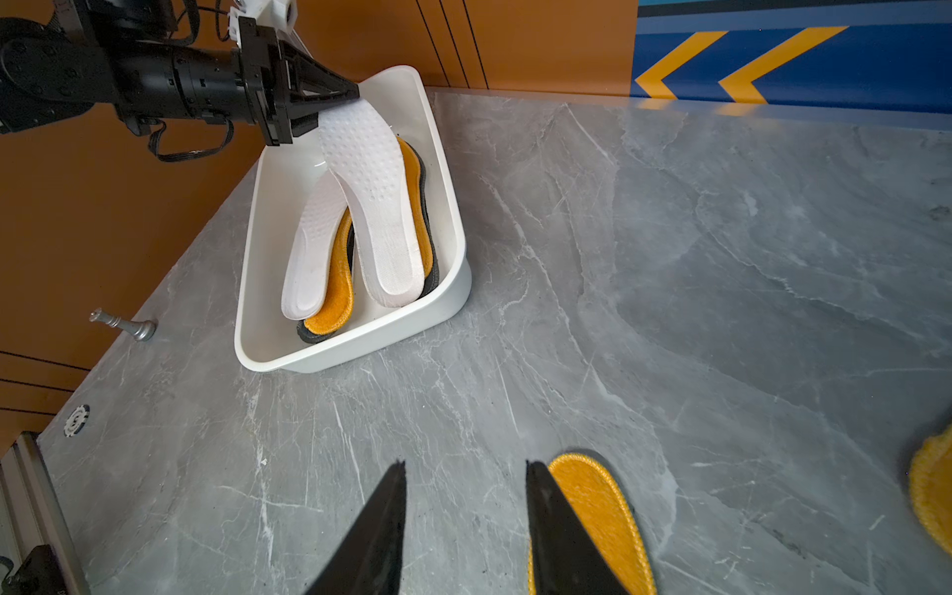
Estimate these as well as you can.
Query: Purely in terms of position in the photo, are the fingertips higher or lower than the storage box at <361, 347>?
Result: Lower
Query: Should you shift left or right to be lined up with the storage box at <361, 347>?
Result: Left
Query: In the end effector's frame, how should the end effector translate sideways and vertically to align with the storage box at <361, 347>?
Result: Left by 4 in and down by 4 in
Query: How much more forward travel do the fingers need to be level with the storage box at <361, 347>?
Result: 8 in
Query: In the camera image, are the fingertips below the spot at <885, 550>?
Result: No
